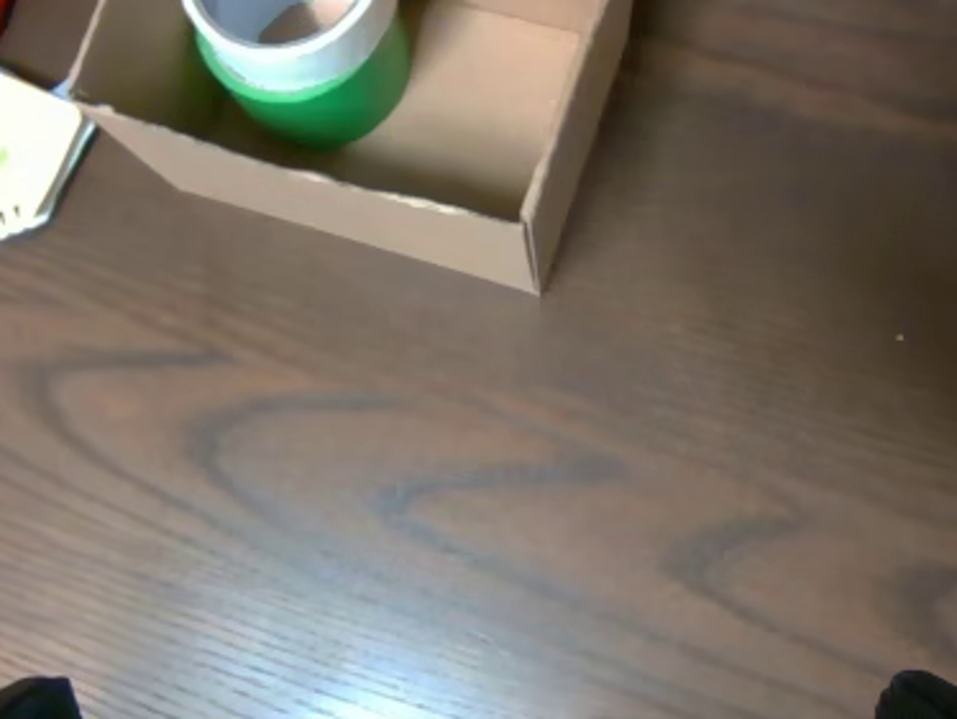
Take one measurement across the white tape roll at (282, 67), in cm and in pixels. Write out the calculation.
Real span ≈ 6.9 cm
Edge pixels: (203, 34), (382, 34)
Span in the image = 382 - 203 = 179 px
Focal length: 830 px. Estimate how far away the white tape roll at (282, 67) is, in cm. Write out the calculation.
Depth = focal length * real span / span in the image = 830 * 6.9 / 179 = 32.0 cm
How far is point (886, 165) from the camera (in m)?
0.374
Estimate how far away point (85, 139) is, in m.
0.421
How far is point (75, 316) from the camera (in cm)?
41.7
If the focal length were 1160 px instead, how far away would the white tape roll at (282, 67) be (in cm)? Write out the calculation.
Depth = focal length * real span / span in the image = 1160 * 6.9 / 179 = 44.7 cm
